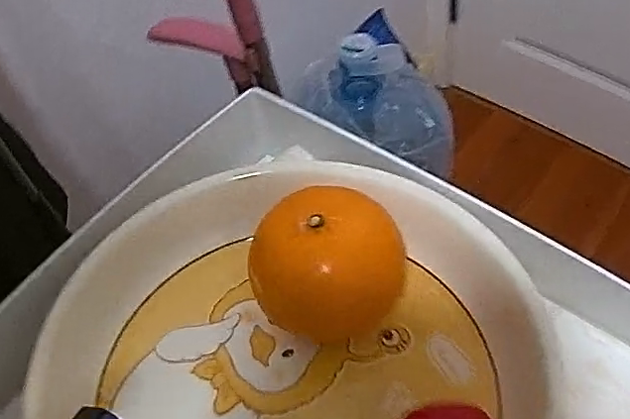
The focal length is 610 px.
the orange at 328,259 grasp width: 0.058 m.
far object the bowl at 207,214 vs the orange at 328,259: The bowl.
